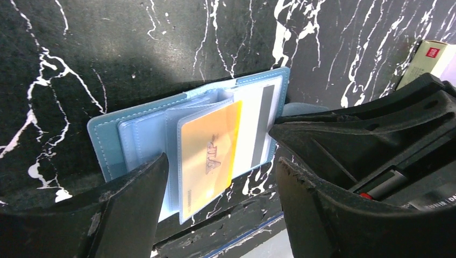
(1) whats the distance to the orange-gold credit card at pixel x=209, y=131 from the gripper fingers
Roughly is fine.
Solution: 19 mm.
